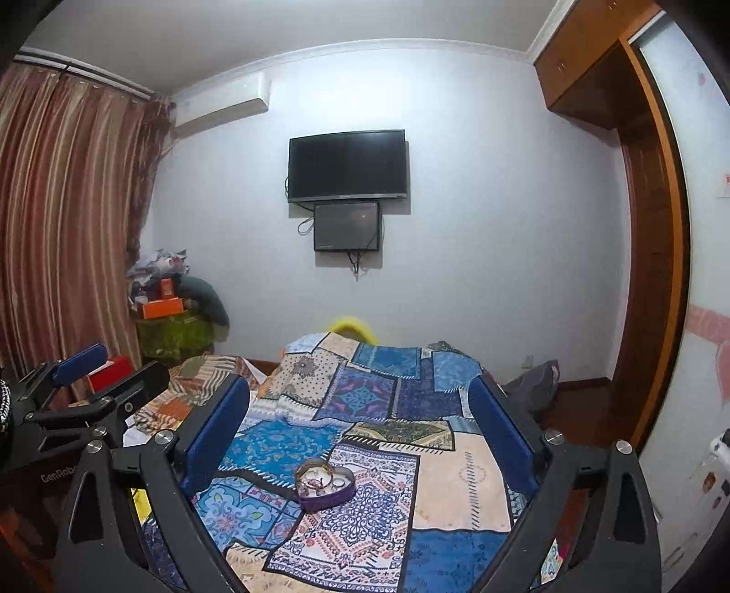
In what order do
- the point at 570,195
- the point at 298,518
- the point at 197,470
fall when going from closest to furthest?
the point at 197,470 < the point at 298,518 < the point at 570,195

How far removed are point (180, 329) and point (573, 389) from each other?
284.5cm

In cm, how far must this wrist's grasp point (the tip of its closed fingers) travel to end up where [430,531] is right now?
35.8

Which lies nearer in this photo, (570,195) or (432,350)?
(432,350)

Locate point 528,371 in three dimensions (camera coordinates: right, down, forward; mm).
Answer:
(1116, 448, 1539)

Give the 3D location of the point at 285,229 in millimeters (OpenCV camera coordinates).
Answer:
(-455, -469, 1758)

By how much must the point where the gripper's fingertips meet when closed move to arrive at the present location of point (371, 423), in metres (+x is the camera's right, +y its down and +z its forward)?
(0.038, 0.271, 0.538)

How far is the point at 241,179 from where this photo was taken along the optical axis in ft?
5.742

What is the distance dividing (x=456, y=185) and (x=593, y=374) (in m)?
1.784

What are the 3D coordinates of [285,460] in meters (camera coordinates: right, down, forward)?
(-0.137, 0.309, 0.474)

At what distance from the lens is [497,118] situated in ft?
4.566

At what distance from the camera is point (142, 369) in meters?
0.119

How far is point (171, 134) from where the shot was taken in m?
1.743

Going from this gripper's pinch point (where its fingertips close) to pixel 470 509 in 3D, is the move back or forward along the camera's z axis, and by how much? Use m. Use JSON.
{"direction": "forward", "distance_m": 0.205}

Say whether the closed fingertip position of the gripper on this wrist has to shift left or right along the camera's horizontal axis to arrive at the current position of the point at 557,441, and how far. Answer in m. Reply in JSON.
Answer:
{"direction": "right", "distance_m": 0.068}

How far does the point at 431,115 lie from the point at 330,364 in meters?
1.602

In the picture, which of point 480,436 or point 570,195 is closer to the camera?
point 480,436

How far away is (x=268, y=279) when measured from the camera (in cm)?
183.4

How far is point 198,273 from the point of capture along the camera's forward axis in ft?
6.307

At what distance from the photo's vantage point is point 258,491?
0.371m

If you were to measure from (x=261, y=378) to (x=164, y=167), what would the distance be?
6.692 ft

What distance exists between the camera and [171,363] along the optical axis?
145.3cm

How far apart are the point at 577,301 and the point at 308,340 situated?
177.4 centimetres

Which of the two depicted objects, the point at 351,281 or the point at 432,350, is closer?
the point at 432,350

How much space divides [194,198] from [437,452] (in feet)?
7.353

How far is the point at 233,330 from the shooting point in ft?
6.398

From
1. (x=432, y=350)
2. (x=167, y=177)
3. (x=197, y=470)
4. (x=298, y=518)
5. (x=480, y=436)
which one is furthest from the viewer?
(x=167, y=177)
